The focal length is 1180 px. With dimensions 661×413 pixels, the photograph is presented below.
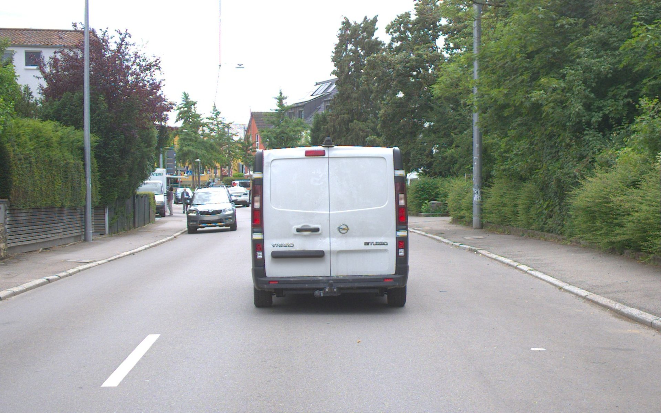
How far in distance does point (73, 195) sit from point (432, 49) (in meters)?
29.0

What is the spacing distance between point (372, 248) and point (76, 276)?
9498 millimetres

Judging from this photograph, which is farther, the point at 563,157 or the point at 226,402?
the point at 563,157

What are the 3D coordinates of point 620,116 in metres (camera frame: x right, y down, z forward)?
(6.40, -1.86, 25.82)

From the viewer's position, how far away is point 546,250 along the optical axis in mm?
24652

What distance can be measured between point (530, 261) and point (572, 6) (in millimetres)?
10087

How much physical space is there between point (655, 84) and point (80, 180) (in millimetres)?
14734

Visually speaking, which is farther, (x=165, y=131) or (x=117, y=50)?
(x=165, y=131)

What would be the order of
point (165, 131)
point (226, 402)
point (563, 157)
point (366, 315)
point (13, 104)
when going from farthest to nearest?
point (165, 131)
point (563, 157)
point (13, 104)
point (366, 315)
point (226, 402)

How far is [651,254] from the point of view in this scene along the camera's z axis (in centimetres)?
2042

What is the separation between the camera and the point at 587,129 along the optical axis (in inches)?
1021

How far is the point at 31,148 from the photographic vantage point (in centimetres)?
2614

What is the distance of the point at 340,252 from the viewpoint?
13.2 meters

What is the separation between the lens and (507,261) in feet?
74.6

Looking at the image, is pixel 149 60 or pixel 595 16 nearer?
pixel 595 16

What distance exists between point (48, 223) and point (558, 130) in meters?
12.2

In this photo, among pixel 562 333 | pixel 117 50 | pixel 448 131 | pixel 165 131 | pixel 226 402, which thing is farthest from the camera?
pixel 448 131

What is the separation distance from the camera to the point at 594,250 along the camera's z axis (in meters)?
23.6

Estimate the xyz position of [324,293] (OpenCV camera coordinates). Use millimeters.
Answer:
(-41, 1009, 13130)

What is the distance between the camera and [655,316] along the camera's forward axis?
13.5 m

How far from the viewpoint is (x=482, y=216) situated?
40164 millimetres

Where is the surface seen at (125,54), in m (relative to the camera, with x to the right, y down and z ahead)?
(-6.60, -4.77, 38.41)

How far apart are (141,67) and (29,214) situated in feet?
44.9
